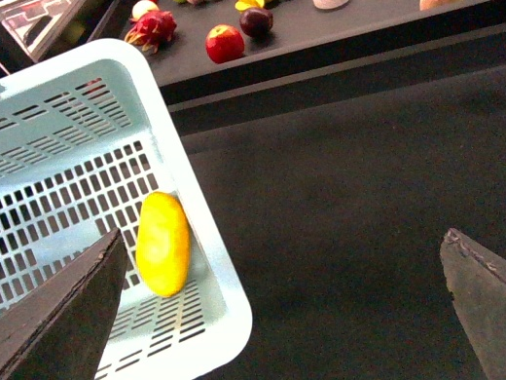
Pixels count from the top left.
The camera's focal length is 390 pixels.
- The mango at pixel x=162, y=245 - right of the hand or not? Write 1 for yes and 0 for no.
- 0
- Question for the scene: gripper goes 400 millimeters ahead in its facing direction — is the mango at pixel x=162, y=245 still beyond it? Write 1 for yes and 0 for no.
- 0
